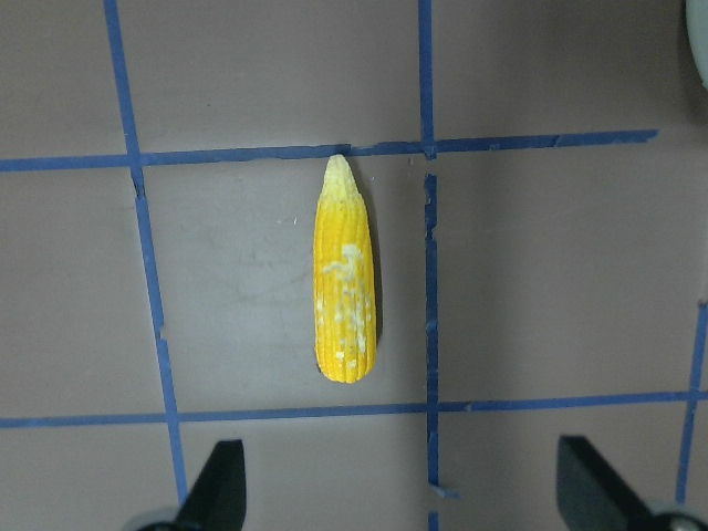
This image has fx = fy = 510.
### Give the depth of the point at (159, 335) relative to the camera. [mm] Answer in JSON.
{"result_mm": 457}

### Under 500 millimetres from the camera, the point at (454, 60)? Answer in JSON.
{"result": true}

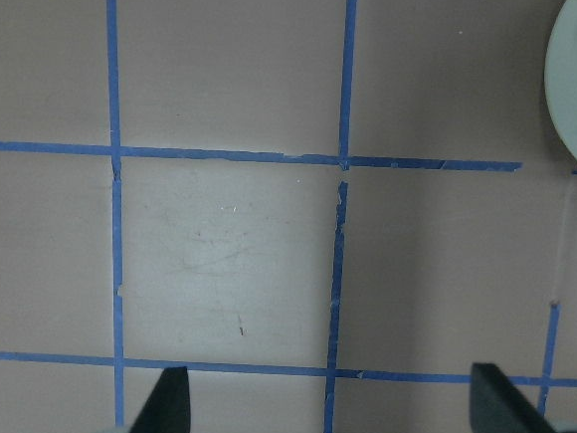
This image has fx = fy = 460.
### Give the depth of the point at (553, 105) relative to the camera. [mm] Answer in JSON.
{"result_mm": 446}

### Under 200 millimetres from the camera, the point at (328, 394)? Answer in JSON.
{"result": false}

